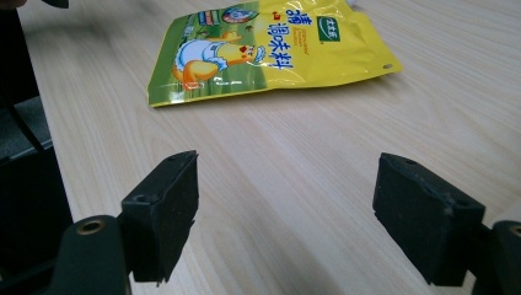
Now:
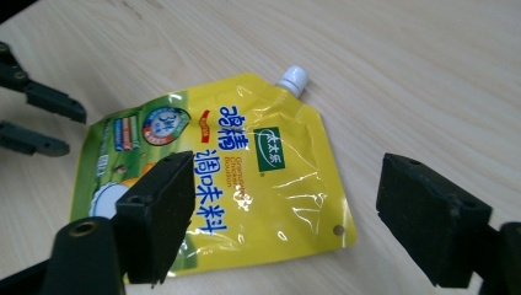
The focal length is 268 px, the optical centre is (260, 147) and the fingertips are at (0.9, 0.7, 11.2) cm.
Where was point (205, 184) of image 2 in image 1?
[277, 40]
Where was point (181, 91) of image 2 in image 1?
[253, 1]
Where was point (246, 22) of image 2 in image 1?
out of view
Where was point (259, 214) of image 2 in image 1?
[319, 63]
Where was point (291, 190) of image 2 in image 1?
[345, 54]
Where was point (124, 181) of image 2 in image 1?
[207, 38]
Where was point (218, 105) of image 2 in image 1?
[284, 8]
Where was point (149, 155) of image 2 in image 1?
[228, 28]
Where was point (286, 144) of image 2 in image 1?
[342, 27]
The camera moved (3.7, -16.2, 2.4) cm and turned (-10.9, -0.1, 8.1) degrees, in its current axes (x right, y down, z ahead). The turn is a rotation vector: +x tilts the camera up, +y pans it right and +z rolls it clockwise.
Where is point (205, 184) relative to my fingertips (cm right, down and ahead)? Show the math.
In image 1: (277, 40)
Lens distortion: small
Without the rotation = (277, 40) rotated by (10.9, 0.1, -8.1) degrees = (259, -26)
Shift in y = -26 − 184 = -210 px
Pixels from centre = -26 − 147 = -173 px
Depth = (focal length × move down − pixels from centre × move ahead) / shift = (268 × (-16.2) − (-173) × 2.4) / (-210) = (-4341.6 − (-415.2)) / (-210) = -3926.4 / (-210) = 18.7 cm
Right of the camera = (x − centre x) × depth / focal length = (205 − 260) × 18.7 / 268 = -3.8 cm
Down from the camera = (y − centre y) × depth / focal length = (184 − 147) × 18.7 / 268 = 2.6 cm
Offset = (right, down, depth) − fingertips = (-3.8, 2.6, 18.7) − (0.9, 0.7, 11.2) = (-4.7, 1.9, 7.5) cm
Between the fingers? no
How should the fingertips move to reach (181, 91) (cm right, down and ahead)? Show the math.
In image 1: (253, 1)
Lens distortion: small
Without the rotation = (253, 1) rotated by (10.9, 0.1, -8.1) degrees = (225, -71)
Shift in y = -71 − 91 = -162 px
Pixels from centre = -71 − 147 = -218 px
Depth = (focal length × move down − pixels from centre × move ahead) / shift = (268 × (-16.2) − (-218) × 2.4) / (-162) = (-4341.6 − (-523.2)) / (-162) = -3818.4 / (-162) = 23.6 cm
Right of the camera = (x − centre x) × depth / focal length = (181 − 260) × 23.6 / 268 = -7.0 cm
Down from the camera = (y − centre y) × depth / focal length = (91 − 147) × 23.6 / 268 = -4.9 cm
Offset = (right, down, depth) − fingertips = (-7.0, -4.9, 23.6) − (0.9, 0.7, 11.2) = (-7.9, -5.6, 12.4) cm
Between the fingers? no
